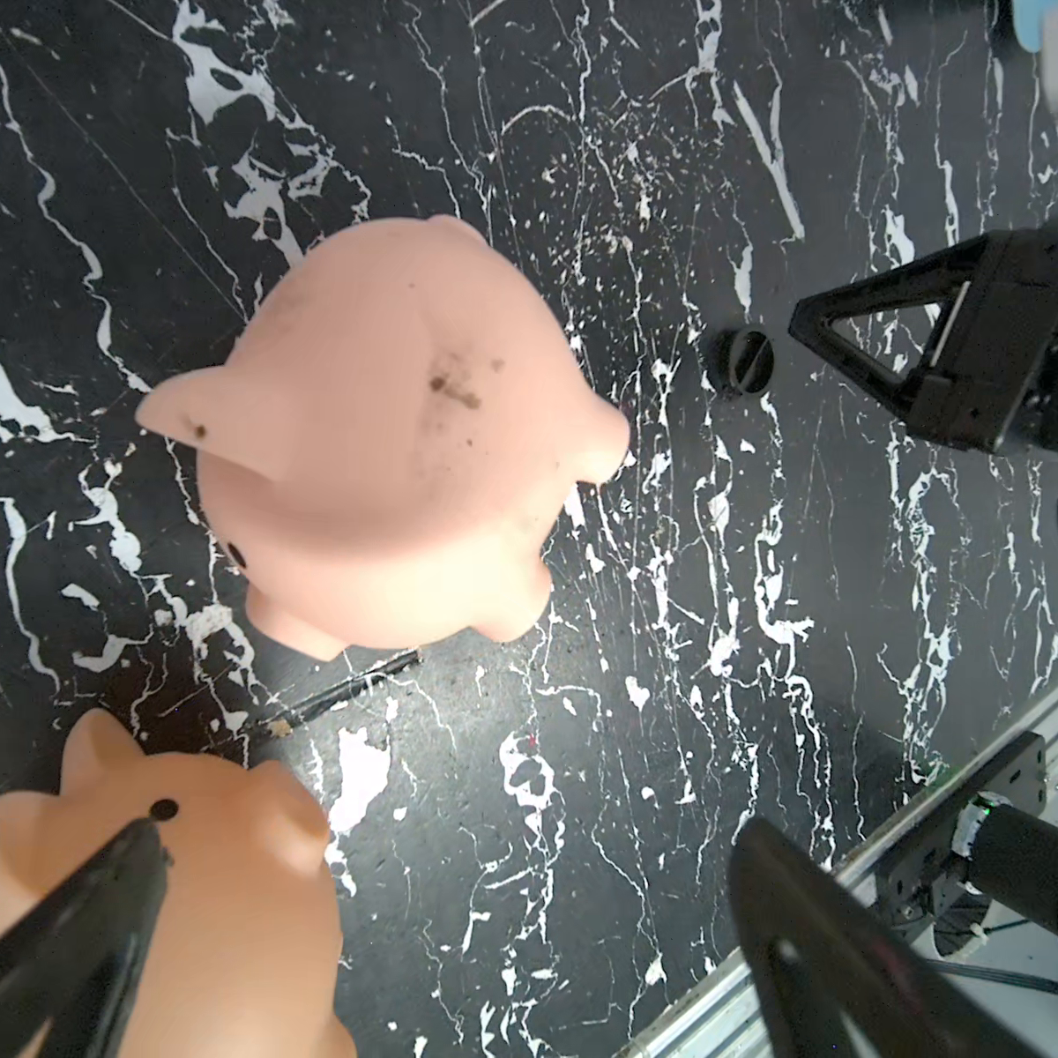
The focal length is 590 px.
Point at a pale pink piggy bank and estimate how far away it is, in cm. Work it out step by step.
Location: (398, 424)
Opposite edges: (237, 564), (566, 340)
Size in the image = √((566 − 237)² + (564 − 340)²) = 398 px
Real size ≈ 9.1 cm
Depth = focal length × real size ÷ size in the image = 590 × 9.1 ÷ 398 = 13.5 cm
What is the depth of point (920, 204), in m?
0.341
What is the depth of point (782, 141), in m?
0.292
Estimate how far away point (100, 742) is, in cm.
18.1
